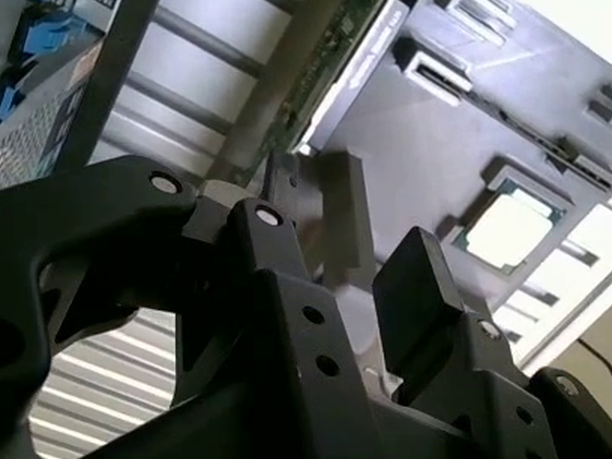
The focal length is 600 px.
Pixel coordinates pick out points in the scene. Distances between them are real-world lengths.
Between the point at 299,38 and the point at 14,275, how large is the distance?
26.3 centimetres

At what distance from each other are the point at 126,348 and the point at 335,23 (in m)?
0.281

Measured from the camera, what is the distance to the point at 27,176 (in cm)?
28.8

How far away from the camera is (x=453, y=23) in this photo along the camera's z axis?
30.7cm

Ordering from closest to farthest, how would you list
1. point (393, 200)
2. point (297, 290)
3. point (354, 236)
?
point (297, 290), point (354, 236), point (393, 200)

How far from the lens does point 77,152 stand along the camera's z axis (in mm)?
332

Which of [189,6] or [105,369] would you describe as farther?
[105,369]

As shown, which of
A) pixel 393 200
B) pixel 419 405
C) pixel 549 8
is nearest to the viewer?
pixel 419 405

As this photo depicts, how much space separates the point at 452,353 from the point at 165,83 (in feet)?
0.864

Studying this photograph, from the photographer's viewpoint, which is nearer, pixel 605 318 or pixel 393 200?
pixel 393 200

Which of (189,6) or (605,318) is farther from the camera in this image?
(605,318)

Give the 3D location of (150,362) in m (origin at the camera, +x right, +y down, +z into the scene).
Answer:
(-0.115, 0.099, 0.443)

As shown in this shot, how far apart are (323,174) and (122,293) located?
258 mm

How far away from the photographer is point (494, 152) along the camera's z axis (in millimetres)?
344

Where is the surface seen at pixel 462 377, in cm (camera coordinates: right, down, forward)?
(2.8, 2.6, 10.5)

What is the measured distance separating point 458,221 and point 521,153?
2.18 inches

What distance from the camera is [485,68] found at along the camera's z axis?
12.55 inches

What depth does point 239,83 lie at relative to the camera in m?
0.332

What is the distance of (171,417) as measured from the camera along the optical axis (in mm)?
71

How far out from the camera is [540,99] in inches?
12.89

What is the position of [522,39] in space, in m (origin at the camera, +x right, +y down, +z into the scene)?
(0.115, -0.101, 0.311)

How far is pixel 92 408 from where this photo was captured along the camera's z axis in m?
0.469

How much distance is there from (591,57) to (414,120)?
0.100 meters
